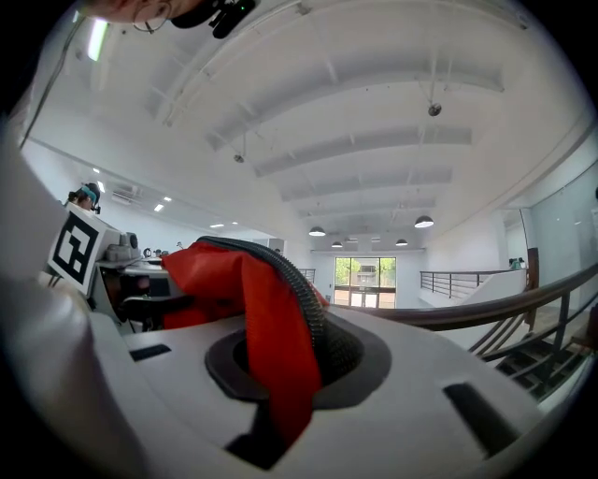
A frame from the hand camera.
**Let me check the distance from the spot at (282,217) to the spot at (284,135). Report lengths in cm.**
315.8 centimeters

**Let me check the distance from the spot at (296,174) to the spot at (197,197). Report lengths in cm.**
277.1 centimeters

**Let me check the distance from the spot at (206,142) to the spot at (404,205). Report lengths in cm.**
635.9 centimeters

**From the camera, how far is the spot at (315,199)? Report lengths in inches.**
204.7 inches

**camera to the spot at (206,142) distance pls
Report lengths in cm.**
257.4 centimeters

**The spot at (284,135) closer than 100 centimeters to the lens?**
No

